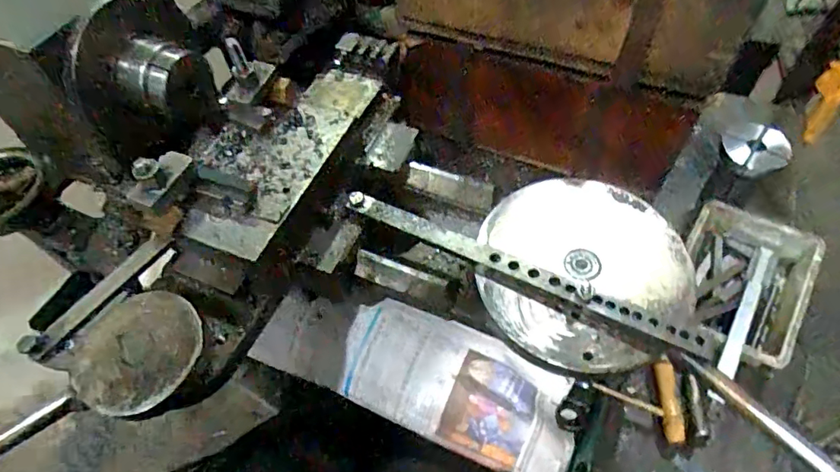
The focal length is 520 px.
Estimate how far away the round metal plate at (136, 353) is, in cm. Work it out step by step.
Edges: (72, 349), (202, 349)
Actual size ≈ 10.1 cm
Size in the image = 202 - 72 = 130 px
Distance from the camera = focal length * actual size / size in the image = 520 * 10.1 / 130 = 40.4 cm
